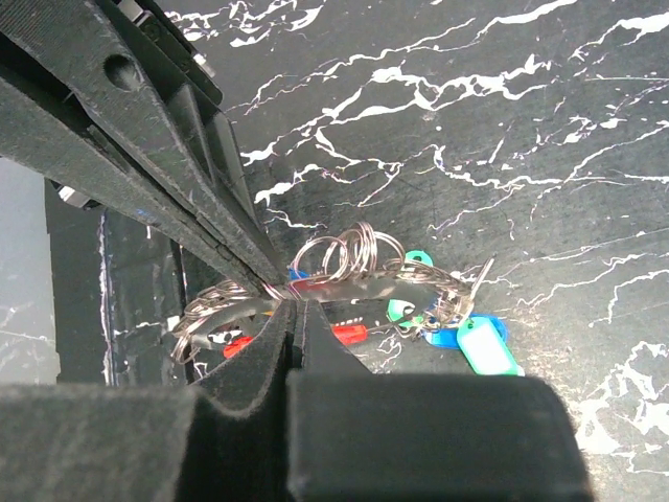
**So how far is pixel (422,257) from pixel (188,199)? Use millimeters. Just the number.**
184

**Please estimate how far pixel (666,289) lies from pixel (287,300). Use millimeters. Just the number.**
225

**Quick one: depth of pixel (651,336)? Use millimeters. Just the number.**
248

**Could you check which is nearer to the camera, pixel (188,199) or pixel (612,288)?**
pixel (188,199)

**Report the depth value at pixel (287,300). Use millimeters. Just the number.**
141

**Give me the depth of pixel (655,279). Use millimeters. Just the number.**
253

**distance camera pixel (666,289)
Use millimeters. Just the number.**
251

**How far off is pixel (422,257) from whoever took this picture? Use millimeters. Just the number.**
289

